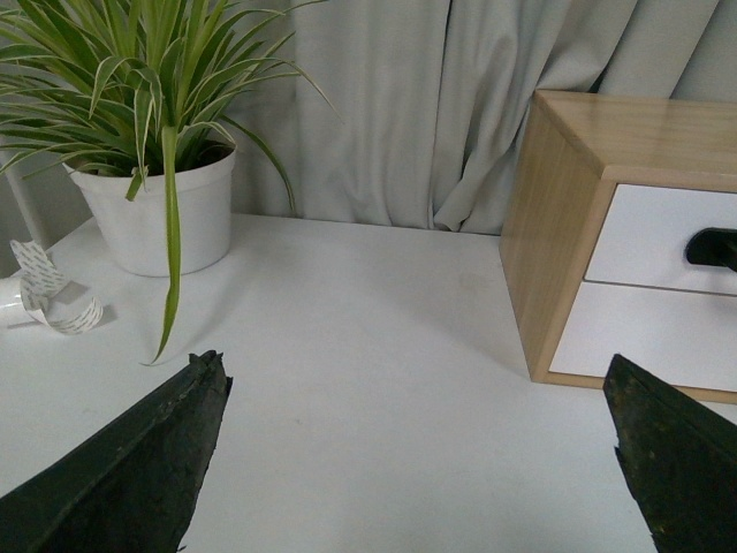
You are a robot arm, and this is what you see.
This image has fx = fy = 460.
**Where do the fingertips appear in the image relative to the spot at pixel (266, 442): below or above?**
The fingertips appear above the spot at pixel (266, 442) in the image.

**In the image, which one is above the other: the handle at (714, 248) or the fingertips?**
In the image, the handle at (714, 248) is above the fingertips.

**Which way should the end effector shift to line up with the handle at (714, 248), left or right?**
Looks like right.

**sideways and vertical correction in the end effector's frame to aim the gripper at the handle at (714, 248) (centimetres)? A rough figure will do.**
It's 23 centimetres right and 7 centimetres down in the gripper's frame.

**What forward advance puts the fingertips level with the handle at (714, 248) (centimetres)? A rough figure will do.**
The handle at (714, 248): 21 centimetres.

